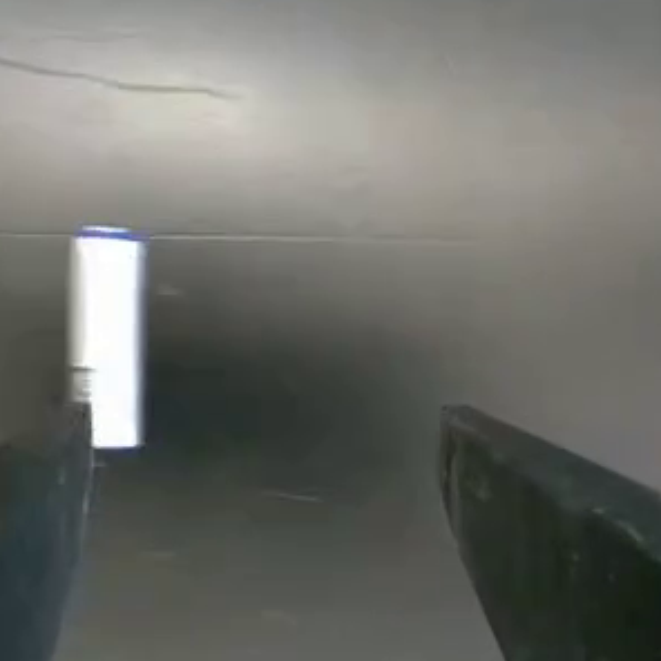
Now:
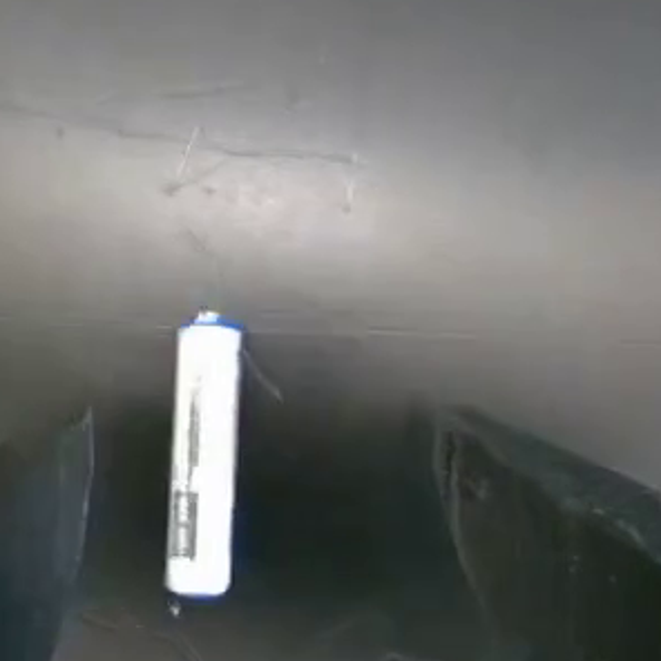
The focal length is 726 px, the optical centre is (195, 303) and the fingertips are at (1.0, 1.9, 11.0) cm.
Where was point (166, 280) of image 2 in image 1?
[74, 197]
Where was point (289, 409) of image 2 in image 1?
[180, 301]
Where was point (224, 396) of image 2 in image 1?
[123, 292]
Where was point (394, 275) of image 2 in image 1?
[265, 191]
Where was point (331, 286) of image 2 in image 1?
[214, 201]
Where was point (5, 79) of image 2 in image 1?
out of view
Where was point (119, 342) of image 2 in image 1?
[31, 251]
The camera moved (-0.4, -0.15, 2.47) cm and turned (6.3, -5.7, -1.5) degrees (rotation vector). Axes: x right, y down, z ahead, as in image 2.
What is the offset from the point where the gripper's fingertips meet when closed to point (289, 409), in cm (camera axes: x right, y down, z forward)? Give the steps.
Same point in image 1: (180, 301)
Lens distortion: small
With the camera's turn undone = (180, 301) rotated by (-6.3, 5.7, 1.5) degrees = (252, 382)
Parallax in x = 252 − 289 = -37 px
Pixels from centre = 252 − 195 = 57 px
Depth = (focal length × move right − pixels from centre × move ahead) / parallax = (726 × (-0.4) − 57 × 2.47) / (-37) = (-290.4 − 140.79) / (-37) = -431.19 / (-37) = 11.7 cm
Right of the camera = (x − centre x) × depth / focal length = (289 − 195) × 11.7 / 726 = 1.5 cm
Down from the camera = (y − centre y) × depth / focal length = (409 − 303) × 11.7 / 726 = 1.7 cm
From the fingertips = (right, down, depth) − fingertips = (1.5, 1.7, 11.7) − (1.0, 1.9, 11.0) = (0.5, -0.2, 0.7) cm
Between the fingers? maybe
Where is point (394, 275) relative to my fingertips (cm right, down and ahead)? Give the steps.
Same point in image 1: (265, 191)
Lens distortion: small
With the camera's turn undone = (265, 191) rotated by (-6.3, 5.7, 1.5) degrees = (340, 274)
Parallax in x = 340 − 394 = -54 px
Pixels from centre = 340 − 195 = 145 px
Depth = (focal length × move right − pixels from centre × move ahead) / parallax = (726 × (-0.4) − 145 × 2.47) / (-54) = (-290.4 − 358.15) / (-54) = -648.55 / (-54) = 12.0 cm
Right of the camera = (x − centre x) × depth / focal length = (394 − 195) × 12.0 / 726 = 3.3 cm
Down from the camera = (y − centre y) × depth / focal length = (275 − 303) × 12.0 / 726 = -0.5 cm
From the fingertips = (right, down, depth) − fingertips = (3.3, -0.5, 12.0) − (1.0, 1.9, 11.0) = (2.3, -2.4, 1.0) cm
Between the fingers? no
